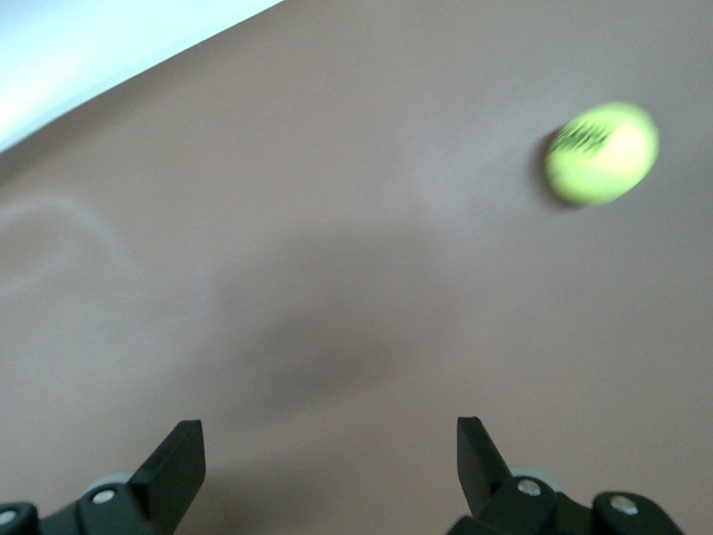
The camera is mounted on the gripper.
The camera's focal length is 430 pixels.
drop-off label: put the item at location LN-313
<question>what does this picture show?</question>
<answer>a tennis ball on a plain greyish-brown surface, with two black gripper fingers reaching in from the bottom edge.</answer>
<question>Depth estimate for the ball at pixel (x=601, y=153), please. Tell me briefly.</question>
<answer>About 30 cm from the camera.</answer>
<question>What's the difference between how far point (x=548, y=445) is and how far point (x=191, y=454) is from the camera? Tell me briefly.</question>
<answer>Point (x=548, y=445) is farther by 25 cm.</answer>
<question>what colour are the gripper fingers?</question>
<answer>they're black.</answer>
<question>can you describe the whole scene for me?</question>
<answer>a smooth greyish-brown surface fills most of the view, with soft shadows and faint reflections on it. a slightly blurry tennis ball sits toward the upper right, and there's a bright pale area in the top left corner. two dark gripper fingers with round metal fasteners poke in at the bottom.</answer>
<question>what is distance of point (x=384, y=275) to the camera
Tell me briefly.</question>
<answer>Approximately 38 cm.</answer>
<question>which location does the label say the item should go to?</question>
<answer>it should go to location LN-313.</answer>
